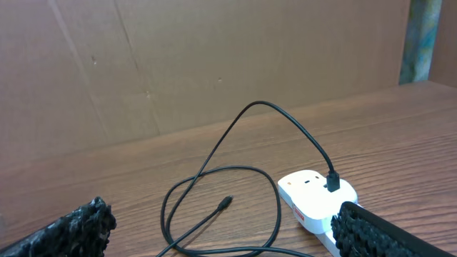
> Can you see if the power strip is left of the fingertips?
no
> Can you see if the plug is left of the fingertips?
no
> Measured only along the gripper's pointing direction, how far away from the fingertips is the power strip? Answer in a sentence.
Depth-wise, along the approach, the power strip lies in front of the fingers by 5 inches.
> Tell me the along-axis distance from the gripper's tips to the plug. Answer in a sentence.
The forward distance from the fingertips along the gripper's pointing direction to the plug is 5 inches.
